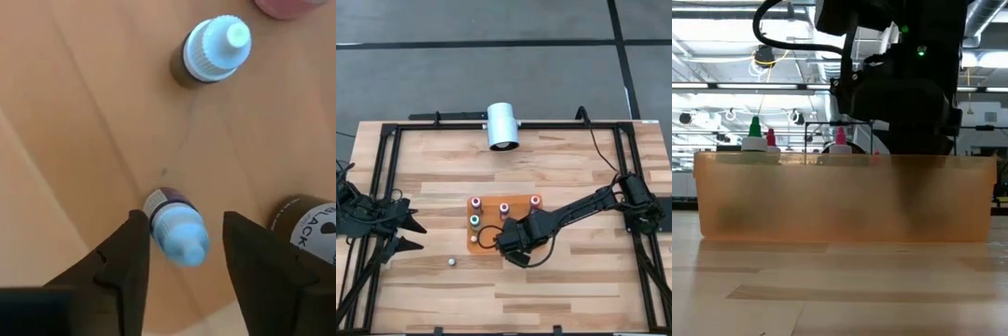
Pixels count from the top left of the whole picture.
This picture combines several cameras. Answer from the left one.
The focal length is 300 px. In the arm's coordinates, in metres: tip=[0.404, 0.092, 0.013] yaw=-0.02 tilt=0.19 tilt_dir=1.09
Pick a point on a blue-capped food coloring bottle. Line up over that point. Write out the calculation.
Blue-capped food coloring bottle: at (175, 229)
Spot straight below the gripper: (187, 222)
Gap right in the picture ≈ -0.007 m
Gap up in the picture ≈ 0.004 m
Picture right, in the arm's axes = (cos(yaw), sin(yaw)) = (cos(-0.02), sin(-0.02)) = (1.000, -0.020)
Picture up, in the arm's axes = (-sin(yaw), cos(yaw)) = (0.020, 1.000)
Move = gap right × picture right + gap up × picture up = -0.007 × (1.000, -0.020) + 0.004 × (0.020, 1.000) = (-0.007, 0.004) m
New position = tip + move = (0.404, 0.092) + (-0.007, 0.004) = (0.397, 0.096) m
Length of the move = √((-0.007)² + 0.004²) = 0.008 m
Lined up already (within 0.02 m)? 0.008 < 0.02, so yes
